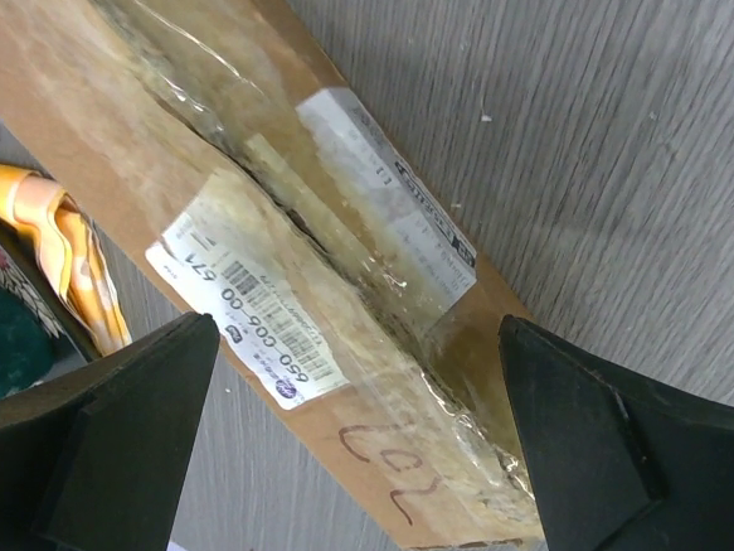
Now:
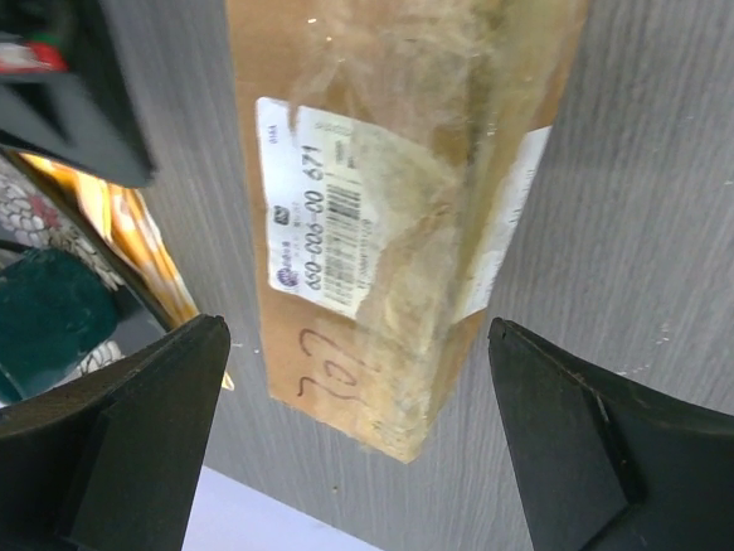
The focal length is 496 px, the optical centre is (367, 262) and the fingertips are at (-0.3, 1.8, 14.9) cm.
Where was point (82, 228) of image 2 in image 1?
[32, 279]
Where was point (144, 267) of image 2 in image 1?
[94, 326]
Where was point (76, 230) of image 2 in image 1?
[24, 276]
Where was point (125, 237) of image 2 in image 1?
[80, 296]
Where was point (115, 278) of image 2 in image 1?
[58, 326]
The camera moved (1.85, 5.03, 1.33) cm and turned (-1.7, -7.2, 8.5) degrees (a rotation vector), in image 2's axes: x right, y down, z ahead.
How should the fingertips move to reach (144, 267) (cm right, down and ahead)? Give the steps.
Match in image 1: (94, 326)
Lens distortion: small
Corrected for the turn = (94, 326) rotated by (1.7, 7.2, -8.5) degrees = (181, 341)
Shift in y = 341 - 267 = 74 px
Pixels from centre = 341 - 262 = 79 px
Depth = (focal length * move down - pixels from centre * move ahead) / shift = (496 * 5.03 - 79 * 1.33) / 74 = (2494.88 - 105.07) / 74 = 2389.81 / 74 = 32.3 cm
Right of the camera = (x - centre x) * depth / focal length = (144 - 367) * 32.3 / 496 = -14.5 cm
Down from the camera = (y - centre y) * depth / focal length = (267 - 262) * 32.3 / 496 = 0.3 cm
From the fingertips = (right, down, depth) - fingertips = (-14.5, 0.3, 32.3) - (-0.3, 1.8, 14.9) = (-14.2, -1.5, 17.4) cm
Between the fingers? no
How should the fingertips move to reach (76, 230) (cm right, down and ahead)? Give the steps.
Match in image 1: (24, 276)
Lens distortion: small
Corrected for the turn = (24, 276) rotated by (1.7, 7.2, -8.5) degrees = (114, 303)
Shift in y = 303 - 230 = 73 px
Pixels from centre = 303 - 262 = 41 px
Depth = (focal length * move down - pixels from centre * move ahead) / shift = (496 * 5.03 - 41 * 1.33) / 73 = (2494.88 - 54.53) / 73 = 2440.35 / 73 = 33.4 cm
Right of the camera: about -19.8 cm
Down from the camera: about -2.2 cm
From the fingertips = (right, down, depth) - fingertips = (-19.8, -2.2, 33.4) - (-0.3, 1.8, 14.9) = (-19.5, -4.0, 18.5) cm
Between the fingers? no
